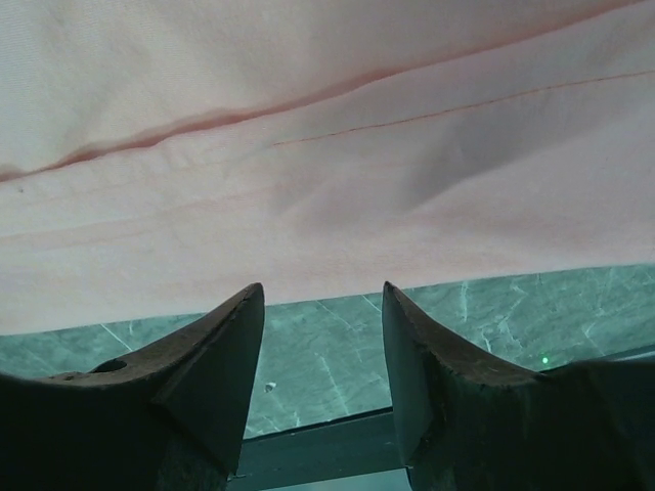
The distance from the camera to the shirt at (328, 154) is 0.155m.
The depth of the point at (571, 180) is 0.157m.
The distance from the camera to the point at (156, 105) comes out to 0.145m.
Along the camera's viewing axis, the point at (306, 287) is 0.212m out.
